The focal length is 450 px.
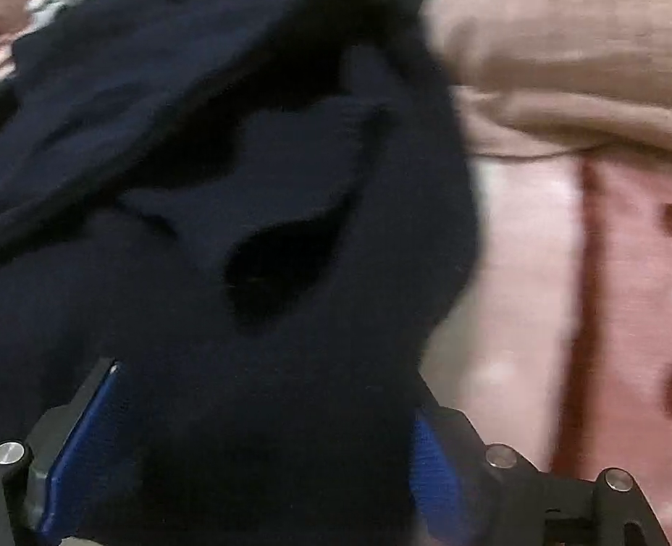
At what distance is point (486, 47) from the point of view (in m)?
0.151

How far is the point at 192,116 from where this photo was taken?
17.2 cm

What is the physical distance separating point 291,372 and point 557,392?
0.245 feet

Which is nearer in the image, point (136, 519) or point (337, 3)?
point (136, 519)

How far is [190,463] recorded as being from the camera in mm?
118

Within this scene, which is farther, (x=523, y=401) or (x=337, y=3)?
(x=337, y=3)

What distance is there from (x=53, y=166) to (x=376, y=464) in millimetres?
212

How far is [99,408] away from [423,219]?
10.1 centimetres

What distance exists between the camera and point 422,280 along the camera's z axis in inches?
4.92

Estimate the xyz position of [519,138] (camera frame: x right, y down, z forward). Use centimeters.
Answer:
(7.4, -5.0, 15.9)

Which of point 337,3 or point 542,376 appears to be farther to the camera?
point 337,3

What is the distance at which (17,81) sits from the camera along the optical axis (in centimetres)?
26.6

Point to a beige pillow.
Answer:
[621,14]

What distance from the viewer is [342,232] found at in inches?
5.21

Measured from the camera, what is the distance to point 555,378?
11.1 centimetres

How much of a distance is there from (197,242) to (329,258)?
4.5 cm

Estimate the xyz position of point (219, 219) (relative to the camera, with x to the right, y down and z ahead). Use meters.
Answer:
(-0.038, -0.017, 0.142)

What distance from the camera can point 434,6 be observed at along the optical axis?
0.166 meters
